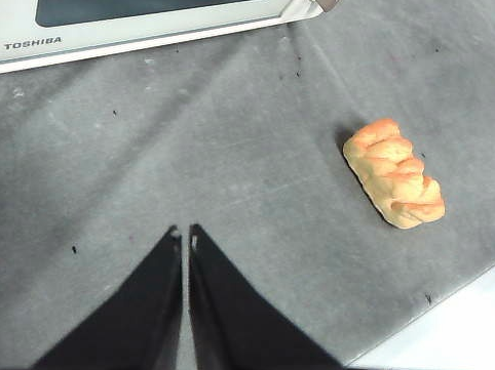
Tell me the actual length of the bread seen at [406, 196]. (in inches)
approx. 4.0 inches
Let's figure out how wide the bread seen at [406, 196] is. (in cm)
approx. 5.8 centimetres
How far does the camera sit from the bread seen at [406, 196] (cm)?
approx. 42.0 centimetres
